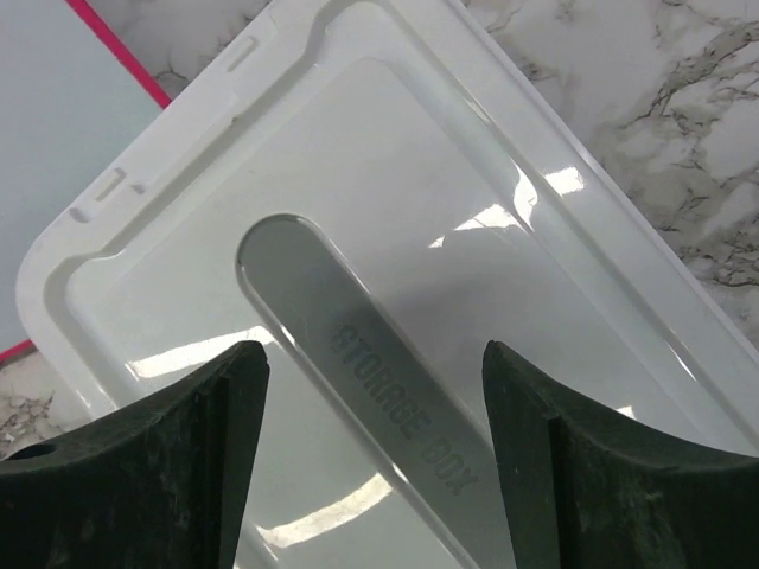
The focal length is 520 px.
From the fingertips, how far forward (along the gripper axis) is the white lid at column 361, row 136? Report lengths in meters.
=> 0.082 m
